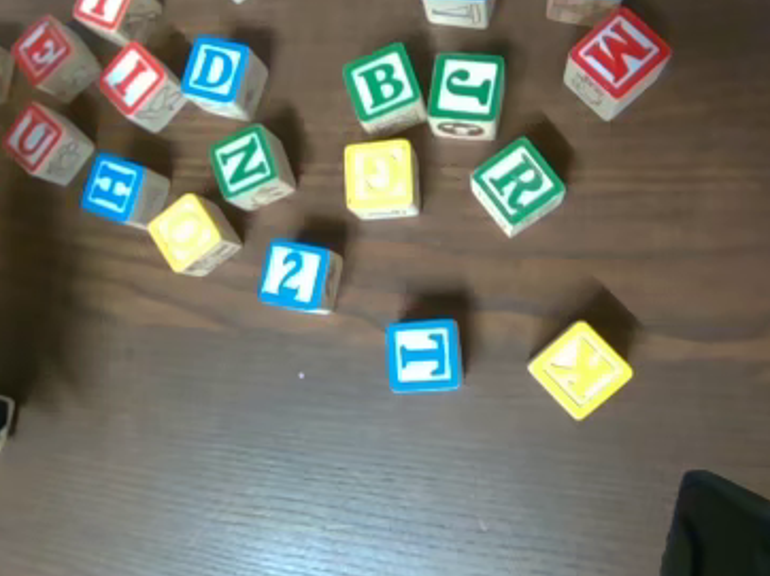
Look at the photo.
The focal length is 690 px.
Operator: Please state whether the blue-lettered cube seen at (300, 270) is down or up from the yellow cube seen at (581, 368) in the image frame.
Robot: Up
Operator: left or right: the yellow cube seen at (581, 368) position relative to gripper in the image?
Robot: Right
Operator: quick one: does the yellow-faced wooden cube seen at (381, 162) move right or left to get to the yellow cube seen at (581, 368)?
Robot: Right
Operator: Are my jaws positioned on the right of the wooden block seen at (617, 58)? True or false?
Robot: False
